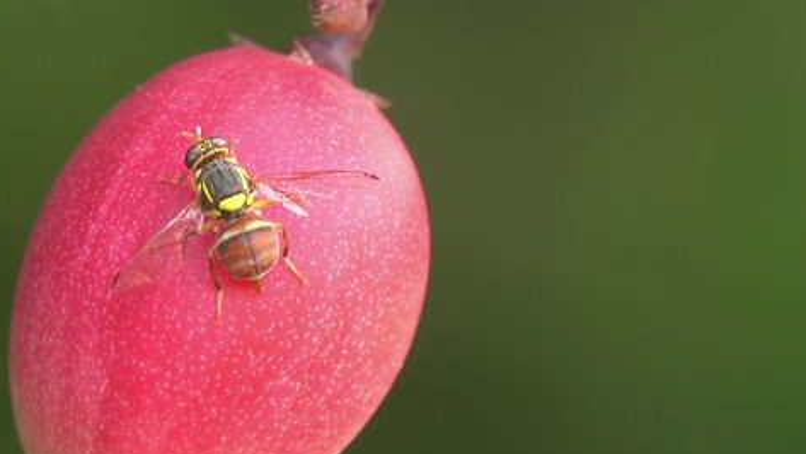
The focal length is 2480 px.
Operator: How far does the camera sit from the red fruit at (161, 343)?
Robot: Depth: 4.2 inches.
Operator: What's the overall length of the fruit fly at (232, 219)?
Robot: around 0.5 inches
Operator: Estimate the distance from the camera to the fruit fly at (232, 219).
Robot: 4.1 inches, roughly.
